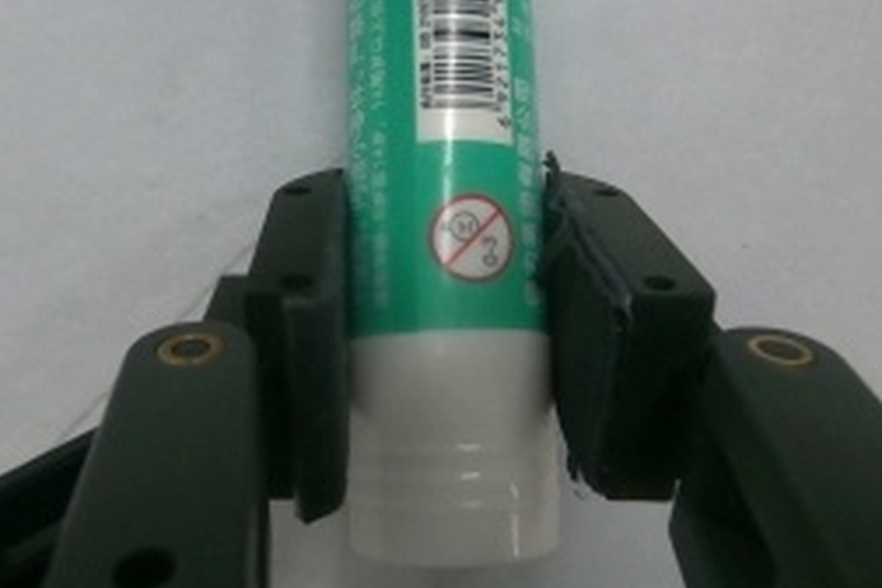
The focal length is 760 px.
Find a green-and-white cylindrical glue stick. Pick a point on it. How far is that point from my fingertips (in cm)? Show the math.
Where the fingertips would meet: pixel (425, 275), depth ≈ 10.8 cm
Green-and-white cylindrical glue stick: pixel (449, 498), depth ≈ 7.8 cm
Forward = object depth − fingertip depth = 7.8 − 10.8 = -3.0 cm
Right of the fingertips ≈ 0.1 cm
Down from the fingertips ≈ 2.4 cm
Straight-line distance = √(forward² + right² + down²) = √((-3.0)² + 0.1² + 2.4²) = 3.8 cm
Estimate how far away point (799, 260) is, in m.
0.116
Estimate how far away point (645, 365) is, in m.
0.069
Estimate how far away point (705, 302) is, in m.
0.068
